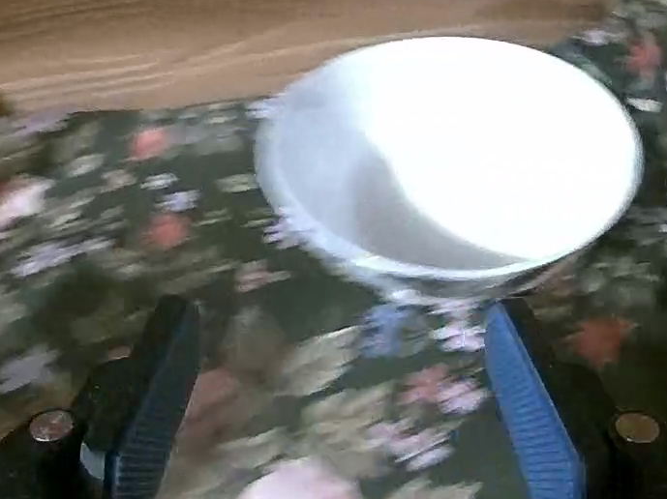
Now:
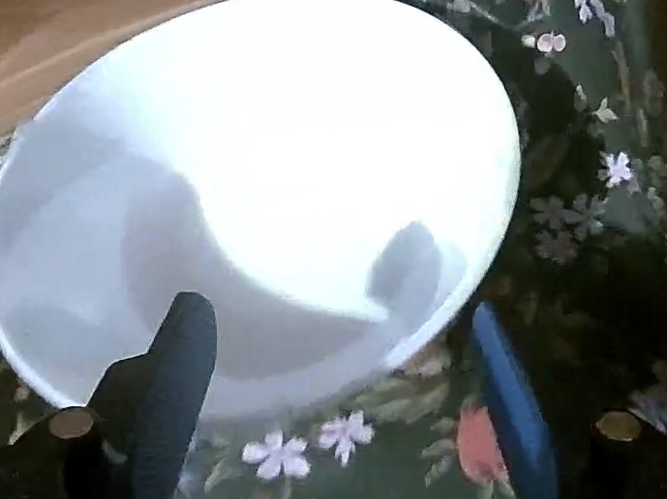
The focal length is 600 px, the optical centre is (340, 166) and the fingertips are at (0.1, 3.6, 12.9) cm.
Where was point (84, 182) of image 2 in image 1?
[324, 145]
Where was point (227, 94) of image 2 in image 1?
[430, 103]
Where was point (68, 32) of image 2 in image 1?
[305, 32]
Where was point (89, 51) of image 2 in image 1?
[323, 50]
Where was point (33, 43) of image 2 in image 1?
[272, 35]
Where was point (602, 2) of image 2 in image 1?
out of view
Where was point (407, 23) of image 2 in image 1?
[566, 75]
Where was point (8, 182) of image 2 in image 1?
[268, 133]
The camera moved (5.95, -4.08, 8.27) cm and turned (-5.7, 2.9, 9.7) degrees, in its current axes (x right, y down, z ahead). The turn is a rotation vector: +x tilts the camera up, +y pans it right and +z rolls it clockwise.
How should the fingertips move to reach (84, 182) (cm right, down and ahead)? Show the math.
Same point in image 1: (324, 145)
Lens distortion: too large to triangulate
Estimated depth ≈ 18.5 cm
Right of the camera ≈ -8.4 cm
Down from the camera ≈ 0.5 cm
From the fingertips = (right, down, depth) - fingertips = (-8.4, 0.5, 18.5) - (0.1, 3.6, 12.9) = (-8.5, -3.1, 5.6) cm
Is that point where the fingertips would close? no
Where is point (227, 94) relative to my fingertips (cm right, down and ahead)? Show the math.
Same point in image 1: (430, 103)
Lens distortion: small
With the camera's turn undone = (430, 103) rotated by (5.7, -2.9, -9.7) degrees = (383, 31)
Parallax in x = 383 - 227 = 156 px
Pixels from centre = 383 - 340 = 43 px
Depth = (focal length · move right - pixels from centre · move ahead) / parallax = (600 · 5.95 - 43 · 8.27) / 156 = (3570 - 355.61) / 156 = 3214.39 / 156 = 20.6 cm
Right of the camera = (x - centre x) · depth / focal length = (227 - 340) · 20.6 / 600 = -3.9 cm
Down from the camera = (y - centre y) · depth / focal length = (94 - 166) · 20.6 / 600 = -2.5 cm
From the fingertips = (right, down, depth) - fingertips = (-3.9, -2.5, 20.6) - (0.1, 3.6, 12.9) = (-4.0, -6.1, 7.7) cm
Is that point where the fingertips would close? no
